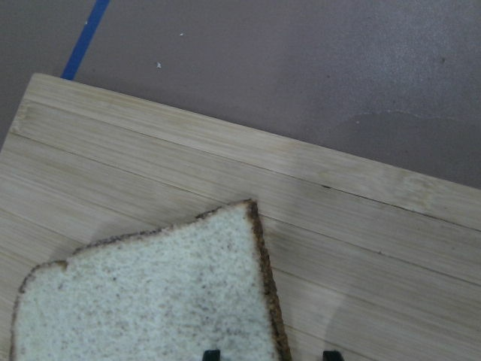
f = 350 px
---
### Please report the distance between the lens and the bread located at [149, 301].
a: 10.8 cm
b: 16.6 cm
b

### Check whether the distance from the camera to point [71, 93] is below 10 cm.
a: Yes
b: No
b

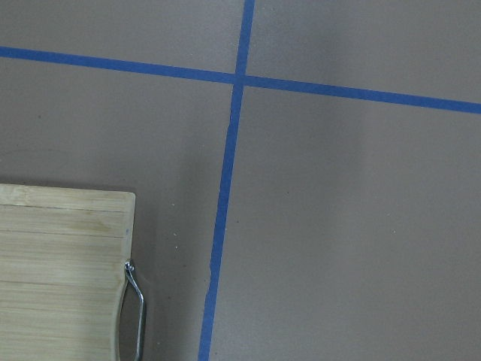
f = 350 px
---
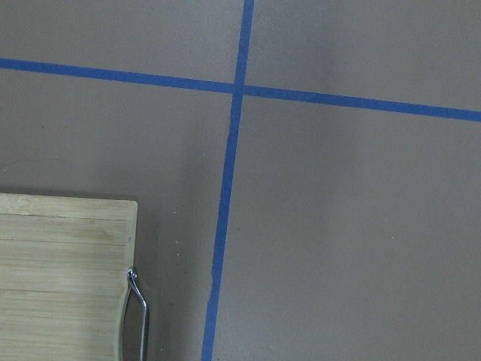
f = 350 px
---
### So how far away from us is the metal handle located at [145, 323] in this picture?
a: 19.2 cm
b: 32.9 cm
b

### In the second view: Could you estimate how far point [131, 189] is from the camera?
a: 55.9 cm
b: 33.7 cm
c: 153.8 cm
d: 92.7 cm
b

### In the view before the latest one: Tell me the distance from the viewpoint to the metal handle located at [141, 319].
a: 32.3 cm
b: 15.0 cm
a

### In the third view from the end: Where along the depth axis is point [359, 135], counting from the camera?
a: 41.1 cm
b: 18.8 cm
b

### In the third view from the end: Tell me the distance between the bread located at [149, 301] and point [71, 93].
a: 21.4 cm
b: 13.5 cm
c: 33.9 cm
b

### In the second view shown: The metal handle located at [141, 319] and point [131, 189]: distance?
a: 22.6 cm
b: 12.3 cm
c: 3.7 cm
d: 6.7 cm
b

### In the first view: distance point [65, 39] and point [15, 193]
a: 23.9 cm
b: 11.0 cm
b

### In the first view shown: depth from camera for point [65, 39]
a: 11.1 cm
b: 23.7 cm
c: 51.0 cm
b

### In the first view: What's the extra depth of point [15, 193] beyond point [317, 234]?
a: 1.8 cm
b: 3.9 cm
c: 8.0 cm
b

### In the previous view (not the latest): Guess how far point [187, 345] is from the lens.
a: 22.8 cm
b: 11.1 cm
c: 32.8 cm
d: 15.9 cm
c

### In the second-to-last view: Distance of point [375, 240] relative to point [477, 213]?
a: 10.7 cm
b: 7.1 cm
a

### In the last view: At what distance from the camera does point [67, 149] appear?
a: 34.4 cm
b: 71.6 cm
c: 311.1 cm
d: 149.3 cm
a

